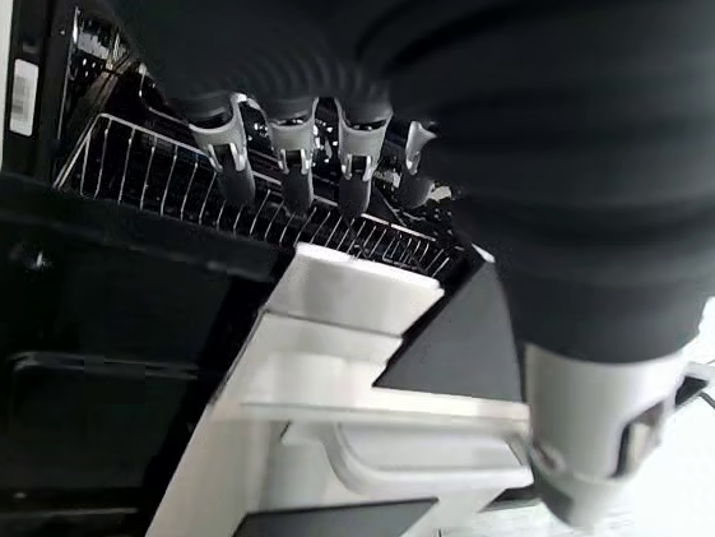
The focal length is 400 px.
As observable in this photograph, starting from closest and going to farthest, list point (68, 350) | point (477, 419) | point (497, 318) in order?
point (68, 350) → point (497, 318) → point (477, 419)

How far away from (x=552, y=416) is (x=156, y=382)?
0.267 metres

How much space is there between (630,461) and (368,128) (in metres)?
0.128

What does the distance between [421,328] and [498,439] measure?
208 millimetres

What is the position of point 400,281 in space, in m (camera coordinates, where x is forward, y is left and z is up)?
(0.229, -0.025, -0.007)

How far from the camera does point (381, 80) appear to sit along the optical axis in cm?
6.8

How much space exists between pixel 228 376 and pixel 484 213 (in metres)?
0.212

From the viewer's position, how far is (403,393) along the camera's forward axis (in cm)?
30.9

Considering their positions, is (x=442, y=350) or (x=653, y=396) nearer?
(x=653, y=396)

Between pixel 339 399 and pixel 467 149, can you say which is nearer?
pixel 467 149

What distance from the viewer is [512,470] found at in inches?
14.56

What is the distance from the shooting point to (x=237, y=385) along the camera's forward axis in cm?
24.4

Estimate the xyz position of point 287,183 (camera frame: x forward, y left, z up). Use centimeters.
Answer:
(17.4, 3.0, 3.7)

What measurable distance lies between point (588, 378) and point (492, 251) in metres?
0.024

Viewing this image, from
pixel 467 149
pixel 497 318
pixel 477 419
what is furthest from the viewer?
pixel 477 419

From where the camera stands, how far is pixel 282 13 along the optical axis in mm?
62

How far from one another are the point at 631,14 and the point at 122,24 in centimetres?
7.5

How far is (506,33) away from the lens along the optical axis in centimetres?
4.7

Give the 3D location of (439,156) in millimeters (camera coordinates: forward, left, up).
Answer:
(67, -14, 19)

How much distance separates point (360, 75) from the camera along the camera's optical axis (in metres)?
0.071

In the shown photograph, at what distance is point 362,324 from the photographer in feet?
0.799

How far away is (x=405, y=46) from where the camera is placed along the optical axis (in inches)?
2.25

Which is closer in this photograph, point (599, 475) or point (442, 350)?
point (599, 475)
